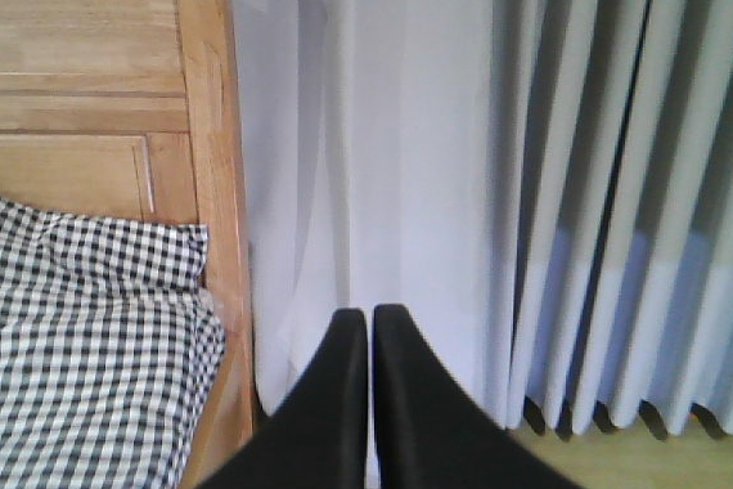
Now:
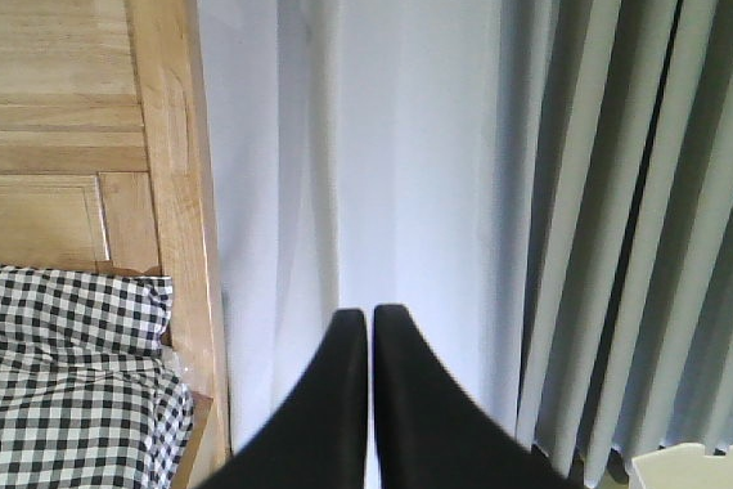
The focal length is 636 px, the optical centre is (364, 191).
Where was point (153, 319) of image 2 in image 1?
[191, 261]
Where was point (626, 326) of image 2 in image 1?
[608, 283]
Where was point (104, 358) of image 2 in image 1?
[150, 291]
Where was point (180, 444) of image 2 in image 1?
[214, 365]
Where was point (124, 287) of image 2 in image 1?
[166, 233]
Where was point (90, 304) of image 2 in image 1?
[138, 246]
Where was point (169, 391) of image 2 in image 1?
[205, 321]
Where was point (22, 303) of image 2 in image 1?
[81, 243]
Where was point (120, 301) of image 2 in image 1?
[163, 245]
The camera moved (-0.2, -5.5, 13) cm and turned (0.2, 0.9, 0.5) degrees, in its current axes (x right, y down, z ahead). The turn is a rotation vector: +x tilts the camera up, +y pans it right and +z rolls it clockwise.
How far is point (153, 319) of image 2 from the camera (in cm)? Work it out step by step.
Same point in image 1: (191, 261)
Lens distortion: small
Without the rotation = (191, 261) rotated by (-0.2, -0.9, -0.5) degrees = (181, 265)
Shift in y = 265 - 319 = -54 px
Pixels from centre = 265 - 191 = 74 px
Depth = (focal length * move down - pixels from centre * move ahead) / shift = (636 * (-5.5) - 74 * 13) / (-54) = (-3498 - 962) / (-54) = -4460 / (-54) = 82.6 cm
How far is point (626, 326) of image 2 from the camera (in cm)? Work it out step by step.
Same point in image 1: (608, 283)
Lens distortion: small
Without the rotation = (608, 283) rotated by (-0.2, -0.9, -0.5) degrees = (598, 283)
Shift in y = 283 - 326 = -43 px
Pixels from centre = 283 - 191 = 92 px
Depth = (focal length * move down - pixels from centre * move ahead) / shift = (636 * (-5.5) - 92 * 13) / (-43) = (-3498 - 1196) / (-43) = -4694 / (-43) = 109.2 cm
